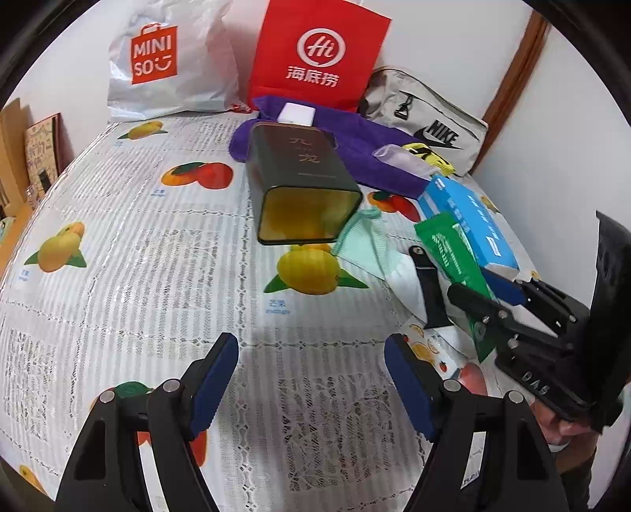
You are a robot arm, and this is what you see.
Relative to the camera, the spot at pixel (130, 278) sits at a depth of 146 millimeters.
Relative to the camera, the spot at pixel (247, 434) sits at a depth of 116 millimeters.
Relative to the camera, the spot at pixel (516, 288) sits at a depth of 145 millimeters.
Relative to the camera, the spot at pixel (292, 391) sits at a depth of 139 millimeters.
